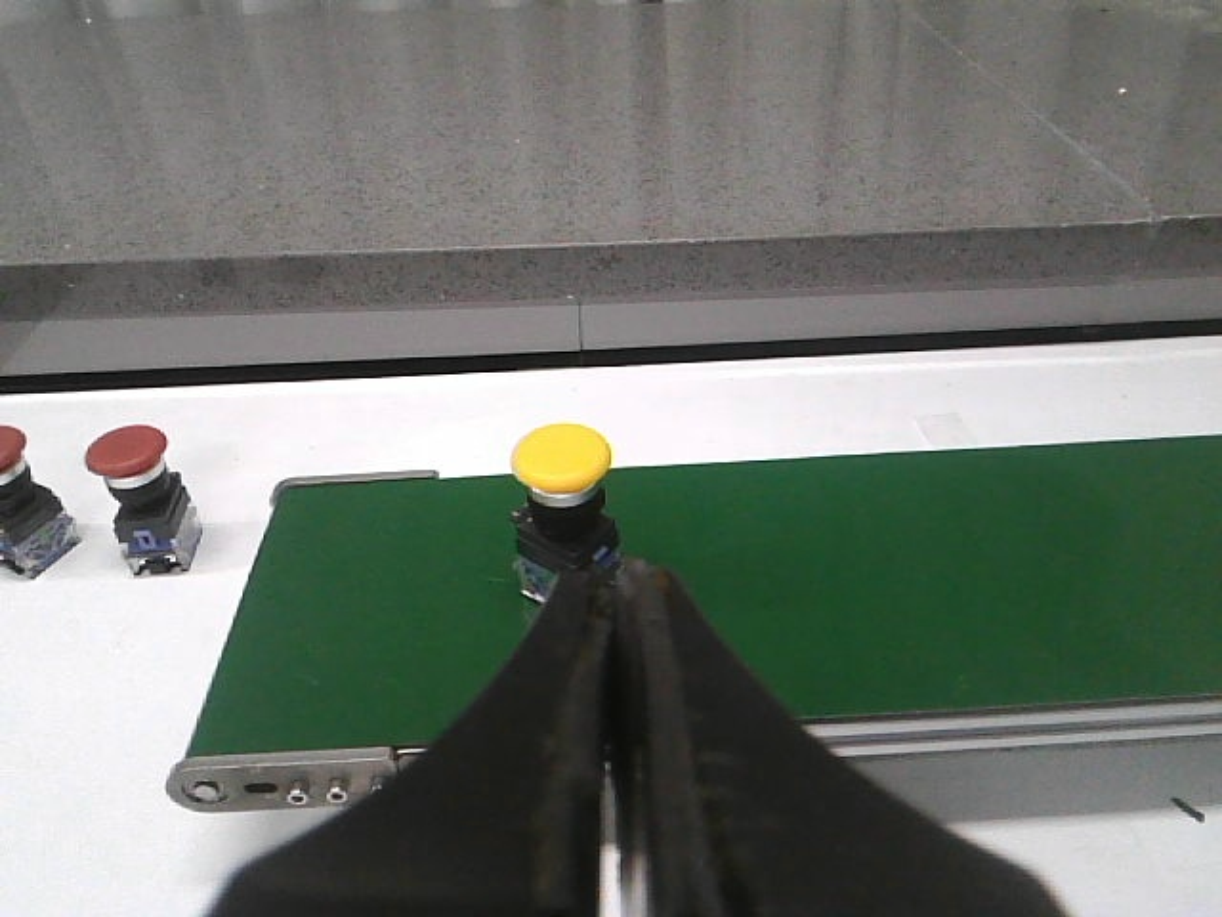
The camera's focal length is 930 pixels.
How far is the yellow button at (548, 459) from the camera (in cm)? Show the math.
Actual size: about 3.6 cm
Edge pixels: (512, 459), (610, 459)
Size in the image = 610 - 512 = 98 px
Depth = focal length * actual size / size in the image = 930 * 3.6 / 98 = 34.2 cm
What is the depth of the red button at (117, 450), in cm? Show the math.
Actual size: about 3.8 cm
Edge pixels: (86, 450), (163, 450)
Size in the image = 163 - 86 = 77 px
Depth = focal length * actual size / size in the image = 930 * 3.8 / 77 = 45.9 cm
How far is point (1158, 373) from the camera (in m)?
0.635
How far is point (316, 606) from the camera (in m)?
0.394
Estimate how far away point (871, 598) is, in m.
0.389
